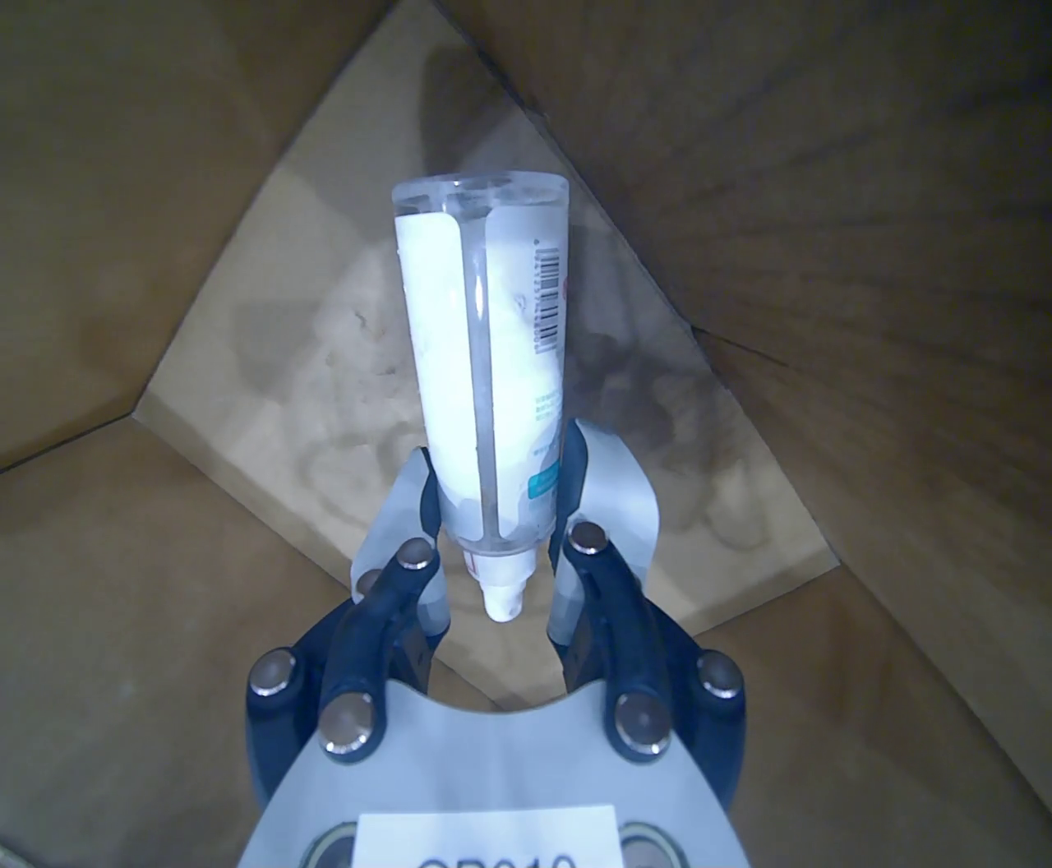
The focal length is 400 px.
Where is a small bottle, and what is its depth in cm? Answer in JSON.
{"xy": [480, 245], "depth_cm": 7.6}
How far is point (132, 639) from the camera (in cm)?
14.0
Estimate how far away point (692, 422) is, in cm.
17.4
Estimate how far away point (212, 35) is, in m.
0.080
